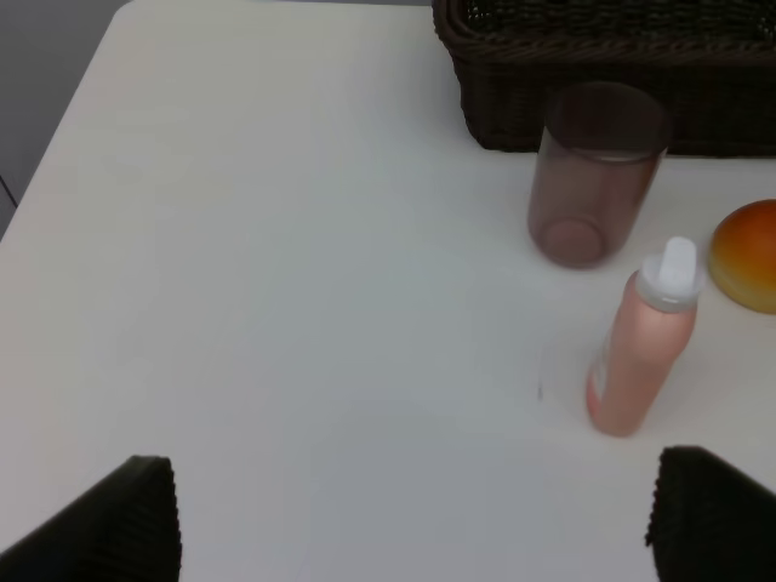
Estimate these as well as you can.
the cup depth from viewpoint (cm)	40
the cup size along longest axis (cm)	11
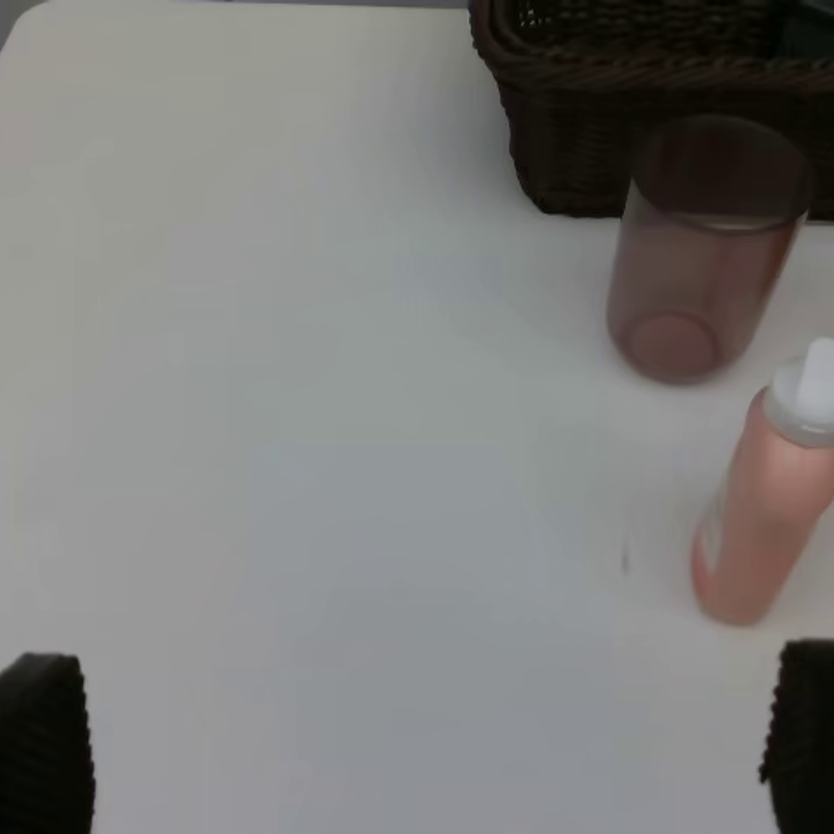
the pink bottle depth from viewpoint (cm)	33
